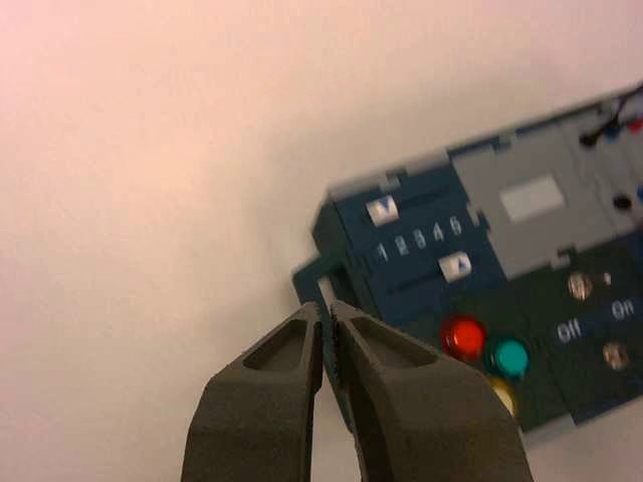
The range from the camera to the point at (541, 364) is 31.2 centimeters.
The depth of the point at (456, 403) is 7.5 centimeters.
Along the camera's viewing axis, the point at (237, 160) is 41.5 centimeters out.
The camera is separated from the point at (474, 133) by 45.2 centimeters.
